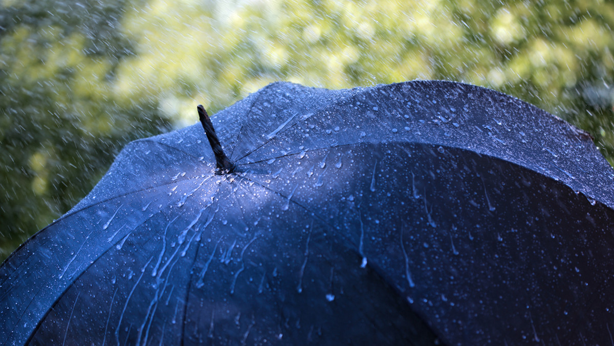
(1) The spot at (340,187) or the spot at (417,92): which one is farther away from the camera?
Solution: spot at (417,92)
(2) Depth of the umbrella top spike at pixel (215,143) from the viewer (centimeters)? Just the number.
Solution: 68.4
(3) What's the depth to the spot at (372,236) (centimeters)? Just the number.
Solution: 62.4
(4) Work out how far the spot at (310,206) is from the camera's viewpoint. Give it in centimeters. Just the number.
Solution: 64.5
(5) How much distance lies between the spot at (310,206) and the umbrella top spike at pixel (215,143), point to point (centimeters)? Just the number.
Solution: 11.4
